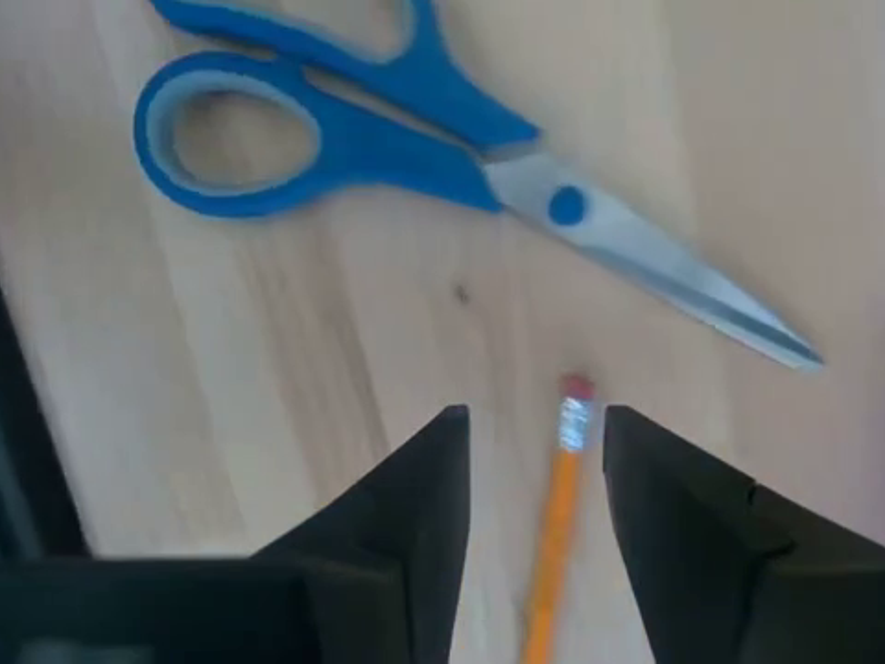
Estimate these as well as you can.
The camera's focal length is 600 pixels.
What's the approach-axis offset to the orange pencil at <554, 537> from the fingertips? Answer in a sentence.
The remaining forward travel before the fingers are even with the orange pencil at <554, 537> is 0.039 metres.

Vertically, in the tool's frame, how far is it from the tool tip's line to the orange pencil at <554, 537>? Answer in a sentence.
Relative to where the jaws point in the wrist view, the orange pencil at <554, 537> is 0.055 metres down.

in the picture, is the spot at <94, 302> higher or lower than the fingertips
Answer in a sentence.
The spot at <94, 302> is higher in the picture.

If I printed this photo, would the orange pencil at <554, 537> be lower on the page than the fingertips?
Yes.

